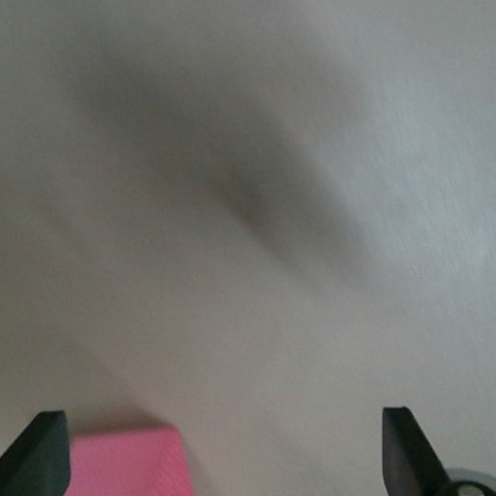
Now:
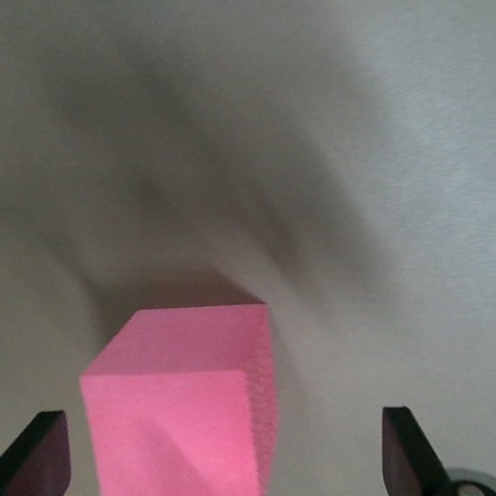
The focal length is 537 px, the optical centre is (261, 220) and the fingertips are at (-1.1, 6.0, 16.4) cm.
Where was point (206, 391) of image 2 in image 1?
out of view
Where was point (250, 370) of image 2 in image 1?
out of view
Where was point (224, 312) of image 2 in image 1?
[136, 441]
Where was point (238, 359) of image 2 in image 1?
[140, 491]
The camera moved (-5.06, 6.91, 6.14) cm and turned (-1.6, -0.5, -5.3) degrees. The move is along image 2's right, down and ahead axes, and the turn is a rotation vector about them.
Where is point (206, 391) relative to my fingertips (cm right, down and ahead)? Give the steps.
Match in image 1: out of view, so can't triangulate
Estimated depth ≈ 18.3 cm
Right of the camera = (x - centre x) * depth / focal length = (206 - 261) * 18.3 / 537 = -1.9 cm
Down from the camera = (y - centre y) * depth / focal length = (391 - 220) * 18.3 / 537 = 5.8 cm
Offset = (right, down, depth) - fingertips = (-1.9, 5.8, 18.3) - (-1.1, 6.0, 16.4) = (-0.8, -0.2, 1.9) cm
Between the fingers? no
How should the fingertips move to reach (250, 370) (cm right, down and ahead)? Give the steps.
Match in image 1: out of view, so can't triangulate
Estimated depth ≈ 19.0 cm
Right of the camera = (x - centre x) * depth / focal length = (250 - 261) * 19.0 / 537 = -0.4 cm
Down from the camera = (y - centre y) * depth / focal length = (370 - 220) * 19.0 / 537 = 5.3 cm
Offset = (right, down, depth) - fingertips = (-0.4, 5.3, 19.0) - (-1.1, 6.0, 16.4) = (0.7, -0.7, 2.6) cm
Between the fingers? no
